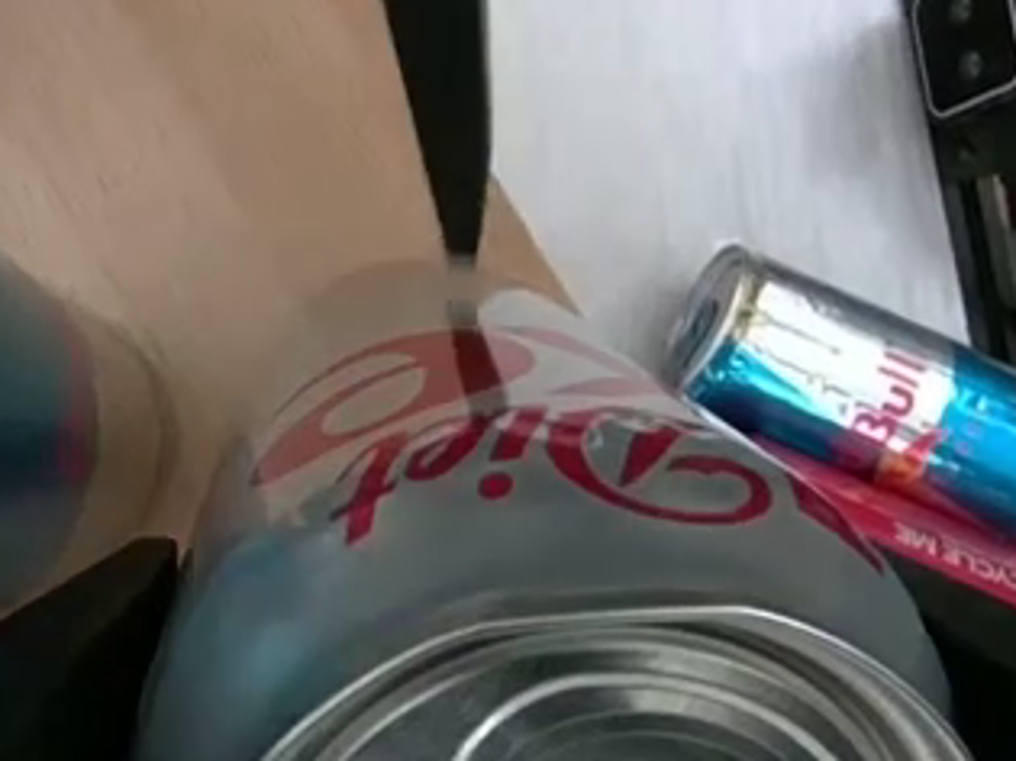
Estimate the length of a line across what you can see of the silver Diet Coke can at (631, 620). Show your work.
Actual span ~ 5.3 cm
Edges: (172, 620), (917, 620)
Span in the image = 917 - 172 = 745 px
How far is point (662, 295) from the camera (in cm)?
35.2
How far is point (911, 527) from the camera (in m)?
0.295
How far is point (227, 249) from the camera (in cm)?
20.0
